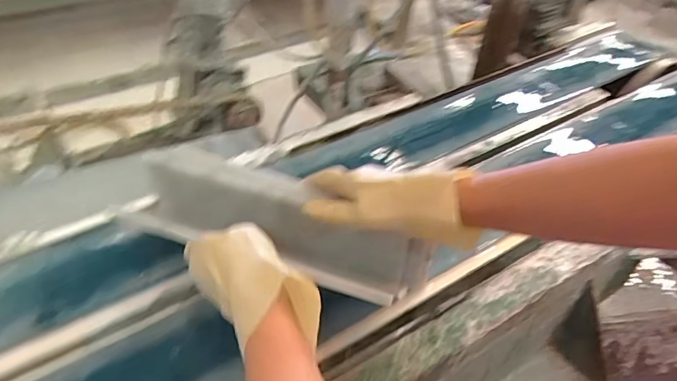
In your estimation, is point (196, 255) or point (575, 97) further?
point (575, 97)

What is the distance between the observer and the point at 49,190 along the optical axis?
72.3 cm

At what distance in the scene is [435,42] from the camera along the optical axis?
7.910ft

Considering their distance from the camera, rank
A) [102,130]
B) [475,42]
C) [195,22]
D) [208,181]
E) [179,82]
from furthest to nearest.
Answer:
1. [475,42]
2. [179,82]
3. [102,130]
4. [195,22]
5. [208,181]

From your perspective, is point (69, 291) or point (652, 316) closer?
point (69, 291)

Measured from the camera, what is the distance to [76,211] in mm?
758

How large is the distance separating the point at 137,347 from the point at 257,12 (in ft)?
7.552

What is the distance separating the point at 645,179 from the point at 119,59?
254.3 centimetres

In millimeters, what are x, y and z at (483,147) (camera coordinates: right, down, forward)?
(223, -66, 721)

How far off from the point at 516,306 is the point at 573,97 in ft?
1.629

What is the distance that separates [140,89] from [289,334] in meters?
2.197

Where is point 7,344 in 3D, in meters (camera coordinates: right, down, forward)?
(-0.326, 0.152, 0.462)

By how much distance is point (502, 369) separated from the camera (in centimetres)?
77.2

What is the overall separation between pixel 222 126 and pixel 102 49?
109.0cm

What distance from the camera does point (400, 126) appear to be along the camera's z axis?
754mm

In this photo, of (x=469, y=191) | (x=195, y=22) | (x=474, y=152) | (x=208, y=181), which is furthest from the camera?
(x=195, y=22)

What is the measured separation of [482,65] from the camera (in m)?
0.926

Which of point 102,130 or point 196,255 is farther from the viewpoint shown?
point 102,130

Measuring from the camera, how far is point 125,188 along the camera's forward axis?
0.771 m

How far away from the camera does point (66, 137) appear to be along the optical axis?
1.691m

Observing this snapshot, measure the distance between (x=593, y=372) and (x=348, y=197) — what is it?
0.632 metres

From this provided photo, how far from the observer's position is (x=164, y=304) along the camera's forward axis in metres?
0.500

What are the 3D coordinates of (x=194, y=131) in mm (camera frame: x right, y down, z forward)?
(-504, -206, 1645)
